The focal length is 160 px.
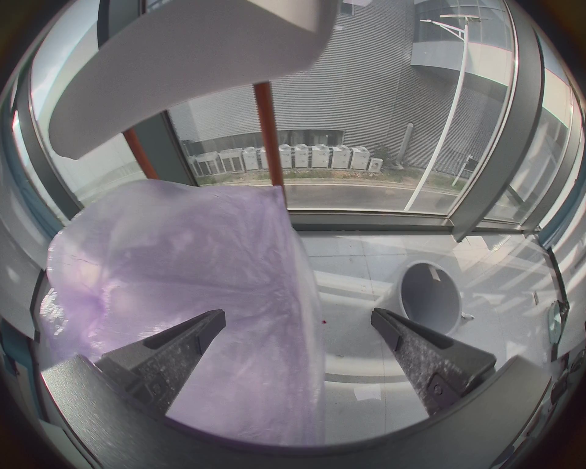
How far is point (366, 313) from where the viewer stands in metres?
0.518

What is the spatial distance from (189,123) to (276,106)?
317 millimetres

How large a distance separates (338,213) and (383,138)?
0.387 m

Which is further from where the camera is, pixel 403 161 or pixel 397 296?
pixel 403 161

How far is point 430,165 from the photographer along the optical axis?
0.514 m

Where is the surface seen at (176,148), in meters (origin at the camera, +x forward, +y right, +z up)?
(0.481, -0.446, 0.330)

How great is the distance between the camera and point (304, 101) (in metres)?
0.399

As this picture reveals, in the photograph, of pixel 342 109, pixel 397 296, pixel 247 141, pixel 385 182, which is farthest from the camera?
pixel 385 182

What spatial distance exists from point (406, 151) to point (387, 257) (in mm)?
457

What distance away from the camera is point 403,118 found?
39.8 cm

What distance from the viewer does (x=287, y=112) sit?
0.426 meters

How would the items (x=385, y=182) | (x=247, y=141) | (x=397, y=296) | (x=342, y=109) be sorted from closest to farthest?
(x=397, y=296) → (x=342, y=109) → (x=247, y=141) → (x=385, y=182)

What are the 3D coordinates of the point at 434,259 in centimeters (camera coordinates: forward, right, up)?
(63.0, 71.3, -12.8)

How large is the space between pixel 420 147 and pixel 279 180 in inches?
23.15

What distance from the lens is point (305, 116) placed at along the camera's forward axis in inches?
17.16

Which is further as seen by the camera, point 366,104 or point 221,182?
point 221,182

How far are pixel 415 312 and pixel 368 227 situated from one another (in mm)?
429

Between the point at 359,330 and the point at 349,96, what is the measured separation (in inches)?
30.26

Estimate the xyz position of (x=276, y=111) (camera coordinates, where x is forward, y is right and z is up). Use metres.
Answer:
(0.426, -0.050, 0.391)

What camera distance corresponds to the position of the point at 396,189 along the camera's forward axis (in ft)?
2.061

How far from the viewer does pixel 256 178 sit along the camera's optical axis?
625 mm

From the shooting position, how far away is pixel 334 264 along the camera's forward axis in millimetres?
647
